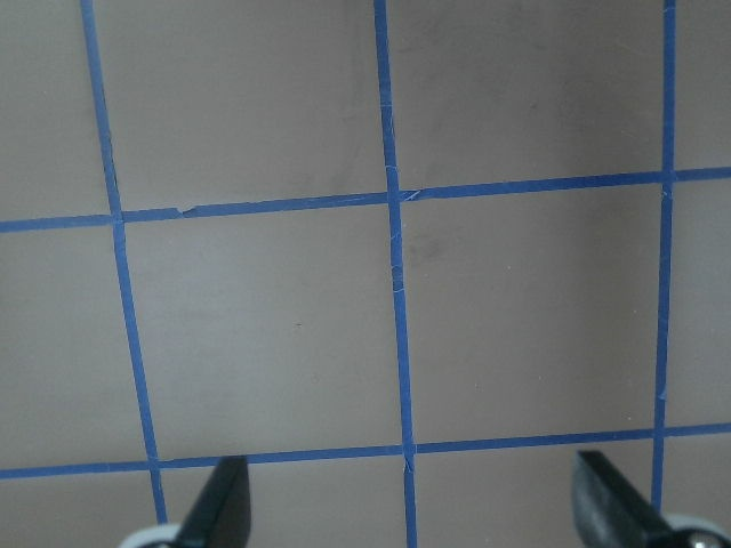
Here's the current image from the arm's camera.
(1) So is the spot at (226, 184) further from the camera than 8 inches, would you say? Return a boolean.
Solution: True
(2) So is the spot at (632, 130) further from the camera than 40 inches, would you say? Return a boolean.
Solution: False
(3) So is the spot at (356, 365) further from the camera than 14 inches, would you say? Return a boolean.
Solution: True
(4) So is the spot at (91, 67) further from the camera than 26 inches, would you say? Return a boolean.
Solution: False
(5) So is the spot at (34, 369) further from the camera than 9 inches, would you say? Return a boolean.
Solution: True
